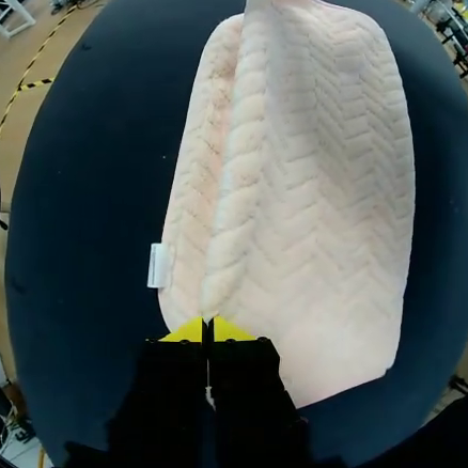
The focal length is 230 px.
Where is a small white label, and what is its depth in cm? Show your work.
Location: (159, 265)
Endpoints: (155, 288), (157, 243)
Apparent span = sqrt((157 - 155)^2 + (288 - 243)^2) = 45 px
Real span ≈ 3.2 cm
Distance from the camera = focal length * real span / apparent span = 230 * 3.2 / 45 = 16.4 cm
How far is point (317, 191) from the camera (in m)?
0.138
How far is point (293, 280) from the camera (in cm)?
13.7
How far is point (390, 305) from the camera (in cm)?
12.1
